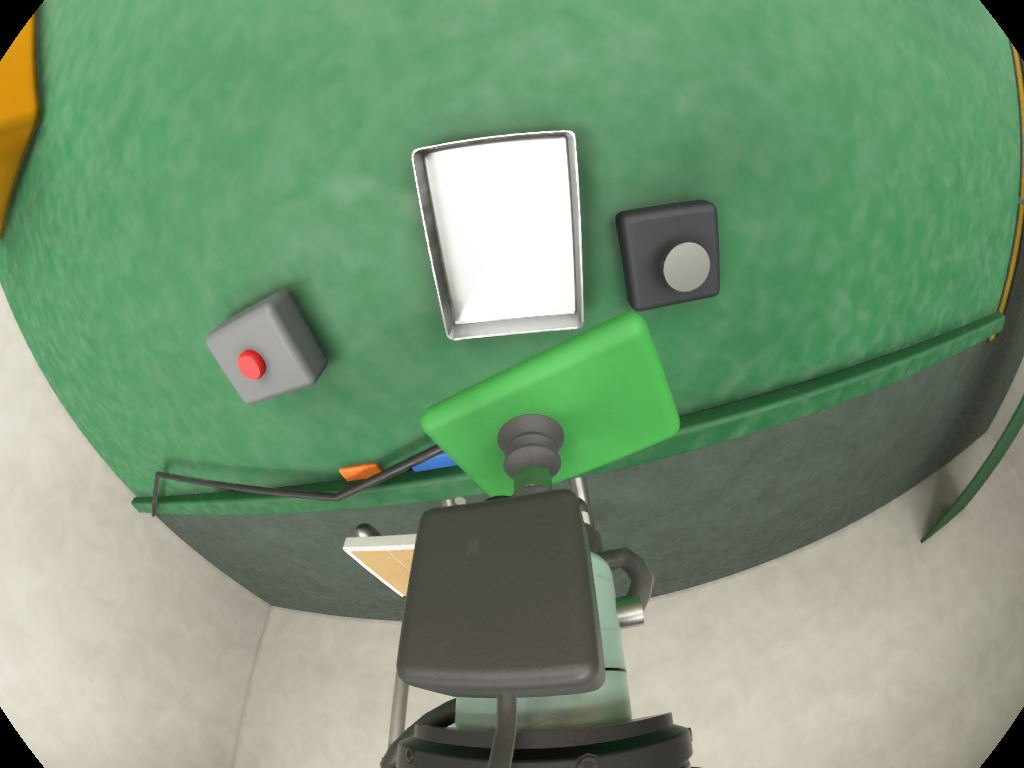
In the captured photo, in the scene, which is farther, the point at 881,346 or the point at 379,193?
the point at 881,346

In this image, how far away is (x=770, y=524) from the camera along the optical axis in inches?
98.43

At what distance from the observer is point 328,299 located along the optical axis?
42.6 cm

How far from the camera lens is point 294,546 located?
2635 mm

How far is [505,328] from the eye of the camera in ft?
1.397

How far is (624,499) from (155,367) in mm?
2273

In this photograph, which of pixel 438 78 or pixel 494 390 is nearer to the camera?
pixel 494 390

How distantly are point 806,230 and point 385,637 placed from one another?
16.582 feet

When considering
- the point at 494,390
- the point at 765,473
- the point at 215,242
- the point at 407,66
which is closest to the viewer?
the point at 494,390

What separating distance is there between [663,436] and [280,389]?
489mm

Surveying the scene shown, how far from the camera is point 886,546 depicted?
2.378 m

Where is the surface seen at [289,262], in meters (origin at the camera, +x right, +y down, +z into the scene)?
(-0.287, -0.157, 0.392)

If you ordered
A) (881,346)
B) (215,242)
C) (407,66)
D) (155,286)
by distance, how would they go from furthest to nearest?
(881,346) → (155,286) → (215,242) → (407,66)

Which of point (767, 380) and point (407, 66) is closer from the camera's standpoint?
point (407, 66)

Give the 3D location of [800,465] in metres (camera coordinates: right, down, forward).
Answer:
(2.088, 0.590, 2.018)

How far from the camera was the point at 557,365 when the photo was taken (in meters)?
0.116

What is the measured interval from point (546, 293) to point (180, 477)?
0.930m

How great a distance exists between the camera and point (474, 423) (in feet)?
0.424

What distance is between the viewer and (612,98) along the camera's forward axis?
0.290 metres

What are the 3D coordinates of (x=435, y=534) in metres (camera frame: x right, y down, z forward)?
(-0.014, 0.028, 0.062)

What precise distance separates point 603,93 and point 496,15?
0.466ft

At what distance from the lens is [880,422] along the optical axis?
1810 millimetres

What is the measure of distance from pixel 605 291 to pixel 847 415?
2.571m
